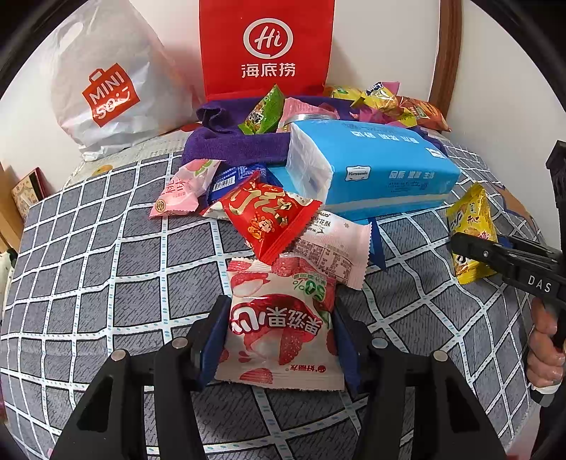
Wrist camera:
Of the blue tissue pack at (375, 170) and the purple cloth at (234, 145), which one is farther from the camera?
the purple cloth

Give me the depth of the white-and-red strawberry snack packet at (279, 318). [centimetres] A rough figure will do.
about 9 cm

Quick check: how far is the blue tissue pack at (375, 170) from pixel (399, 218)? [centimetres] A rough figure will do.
about 7 cm

